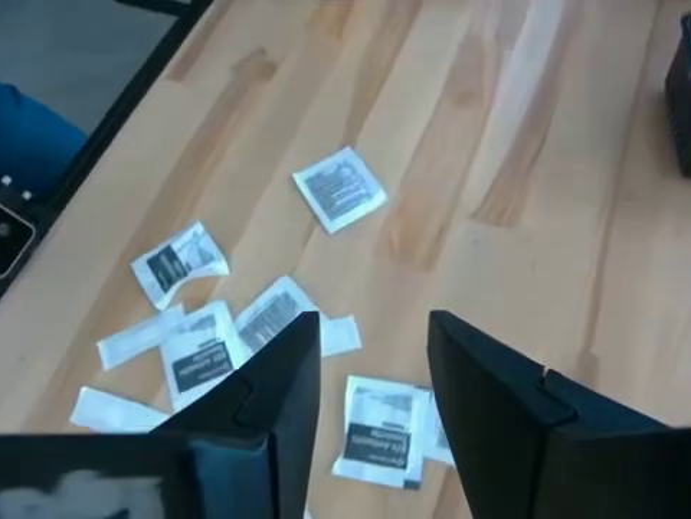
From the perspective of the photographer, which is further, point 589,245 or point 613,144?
point 613,144

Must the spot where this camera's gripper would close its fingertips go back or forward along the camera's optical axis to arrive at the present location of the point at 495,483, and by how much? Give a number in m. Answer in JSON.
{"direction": "back", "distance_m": 0.034}

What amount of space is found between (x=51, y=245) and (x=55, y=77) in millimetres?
1587

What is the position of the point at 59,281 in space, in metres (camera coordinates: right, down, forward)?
(-0.201, 0.016, 0.325)

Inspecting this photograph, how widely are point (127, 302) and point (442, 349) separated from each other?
276mm

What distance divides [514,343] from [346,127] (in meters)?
0.199

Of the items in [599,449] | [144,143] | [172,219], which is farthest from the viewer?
[144,143]

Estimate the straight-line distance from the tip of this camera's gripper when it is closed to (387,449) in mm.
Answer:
182

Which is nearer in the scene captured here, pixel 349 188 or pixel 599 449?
pixel 599 449

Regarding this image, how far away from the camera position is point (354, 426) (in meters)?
0.273

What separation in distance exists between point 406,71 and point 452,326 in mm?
331

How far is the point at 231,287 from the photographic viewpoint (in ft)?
1.032

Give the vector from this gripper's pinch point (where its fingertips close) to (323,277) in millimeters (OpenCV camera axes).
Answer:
(-24, -6, 204)

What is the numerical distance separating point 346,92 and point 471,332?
319 millimetres

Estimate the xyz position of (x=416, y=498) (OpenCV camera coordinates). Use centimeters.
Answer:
(3.9, 13.1, 25.8)

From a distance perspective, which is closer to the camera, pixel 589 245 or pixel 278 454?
pixel 278 454

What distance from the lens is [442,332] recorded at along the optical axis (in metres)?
0.096

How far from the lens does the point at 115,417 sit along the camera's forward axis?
285 millimetres

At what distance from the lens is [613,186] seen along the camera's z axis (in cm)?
32.6

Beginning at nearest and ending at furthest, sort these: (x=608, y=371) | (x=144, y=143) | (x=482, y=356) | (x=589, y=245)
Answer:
(x=482, y=356)
(x=608, y=371)
(x=589, y=245)
(x=144, y=143)

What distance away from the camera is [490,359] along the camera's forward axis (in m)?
0.080

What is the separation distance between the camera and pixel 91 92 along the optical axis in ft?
5.027

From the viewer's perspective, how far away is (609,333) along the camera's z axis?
0.939 feet

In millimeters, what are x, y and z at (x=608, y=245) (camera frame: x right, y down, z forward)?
(173, -9, 309)

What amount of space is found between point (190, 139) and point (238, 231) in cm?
9.5

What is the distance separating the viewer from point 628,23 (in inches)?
15.20

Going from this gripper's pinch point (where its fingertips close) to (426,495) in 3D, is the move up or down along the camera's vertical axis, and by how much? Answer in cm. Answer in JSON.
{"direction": "down", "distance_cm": 11.2}
